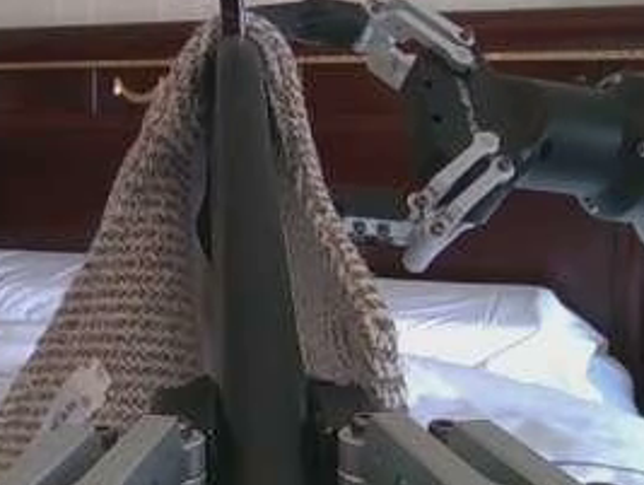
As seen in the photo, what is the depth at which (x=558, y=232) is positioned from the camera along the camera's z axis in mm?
1873

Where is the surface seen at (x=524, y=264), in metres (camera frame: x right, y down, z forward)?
(0.385, 0.040, 1.898)

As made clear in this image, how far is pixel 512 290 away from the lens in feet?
5.78

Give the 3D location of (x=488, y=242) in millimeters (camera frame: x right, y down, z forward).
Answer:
(320, -2, 1917)

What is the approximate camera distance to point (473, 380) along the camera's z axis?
1.24 m

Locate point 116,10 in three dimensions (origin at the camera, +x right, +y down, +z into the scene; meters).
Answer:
(-0.468, -0.529, 2.111)

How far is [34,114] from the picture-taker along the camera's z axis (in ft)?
7.00

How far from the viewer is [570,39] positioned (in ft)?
5.98

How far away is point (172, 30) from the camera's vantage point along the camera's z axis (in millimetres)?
2029

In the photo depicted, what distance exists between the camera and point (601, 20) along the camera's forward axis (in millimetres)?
1803

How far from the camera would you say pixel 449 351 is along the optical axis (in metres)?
1.50

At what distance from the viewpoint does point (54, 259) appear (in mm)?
2030
